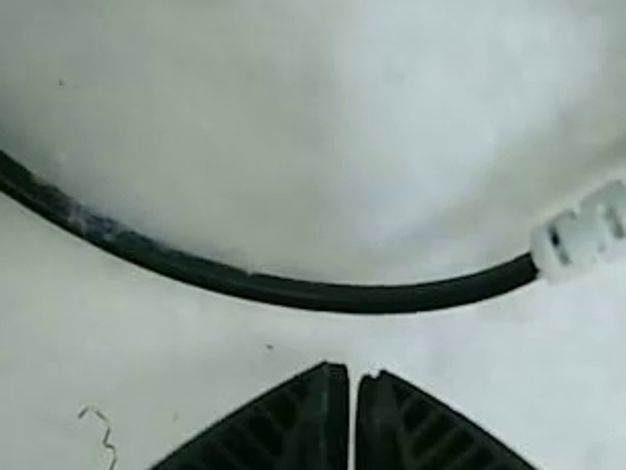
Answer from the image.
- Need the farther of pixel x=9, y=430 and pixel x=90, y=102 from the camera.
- Pixel x=9, y=430 is the more distant one.
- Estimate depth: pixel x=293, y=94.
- The depth is 129 mm.
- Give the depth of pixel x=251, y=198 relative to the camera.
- It's about 137 mm away.
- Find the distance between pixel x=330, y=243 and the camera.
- Estimated at 138 mm.
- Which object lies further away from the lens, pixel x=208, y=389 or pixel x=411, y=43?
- Pixel x=208, y=389, it's more distant.
